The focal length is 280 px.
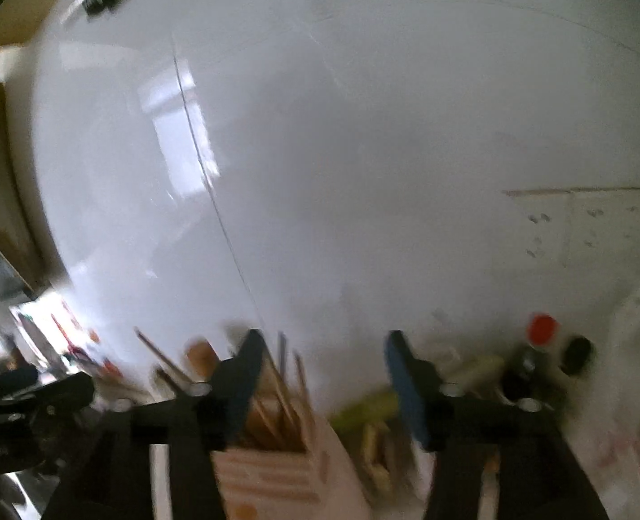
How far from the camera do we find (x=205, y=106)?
0.196m

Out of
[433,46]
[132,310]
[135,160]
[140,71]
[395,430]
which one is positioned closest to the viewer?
[433,46]

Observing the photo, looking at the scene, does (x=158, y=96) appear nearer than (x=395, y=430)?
Yes

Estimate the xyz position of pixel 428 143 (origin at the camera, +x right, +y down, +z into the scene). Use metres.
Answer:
(0.085, -0.092, 0.192)

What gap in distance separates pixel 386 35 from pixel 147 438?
10.42 inches

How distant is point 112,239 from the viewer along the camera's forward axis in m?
0.277

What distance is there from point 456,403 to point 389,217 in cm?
17.7

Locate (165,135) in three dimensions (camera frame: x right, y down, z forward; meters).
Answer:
(-0.145, -0.117, 0.211)

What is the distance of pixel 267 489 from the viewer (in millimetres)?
159

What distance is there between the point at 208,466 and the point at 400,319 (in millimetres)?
251

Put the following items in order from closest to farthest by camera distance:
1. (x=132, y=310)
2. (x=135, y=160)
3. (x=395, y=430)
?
(x=135, y=160)
(x=395, y=430)
(x=132, y=310)

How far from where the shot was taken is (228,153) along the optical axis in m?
0.215

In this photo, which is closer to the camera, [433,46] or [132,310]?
[433,46]

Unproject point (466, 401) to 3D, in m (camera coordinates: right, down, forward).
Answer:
(0.046, 0.044, 0.069)

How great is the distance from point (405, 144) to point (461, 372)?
0.263m

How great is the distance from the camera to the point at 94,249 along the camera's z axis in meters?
0.290

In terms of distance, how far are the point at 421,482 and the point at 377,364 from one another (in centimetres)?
15.9

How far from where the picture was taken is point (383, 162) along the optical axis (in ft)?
0.673

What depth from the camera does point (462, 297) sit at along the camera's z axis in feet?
0.829

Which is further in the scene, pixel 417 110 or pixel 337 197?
pixel 337 197

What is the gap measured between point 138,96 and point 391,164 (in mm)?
248

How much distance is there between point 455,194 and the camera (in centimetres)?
20.7

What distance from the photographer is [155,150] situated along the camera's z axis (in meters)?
0.218
